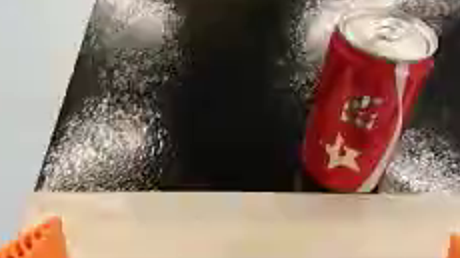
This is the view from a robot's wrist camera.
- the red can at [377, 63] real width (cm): 5.2
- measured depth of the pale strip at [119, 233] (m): 0.277
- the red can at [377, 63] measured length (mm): 114
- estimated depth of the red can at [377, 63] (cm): 23.9
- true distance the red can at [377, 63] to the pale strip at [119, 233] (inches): 6.8
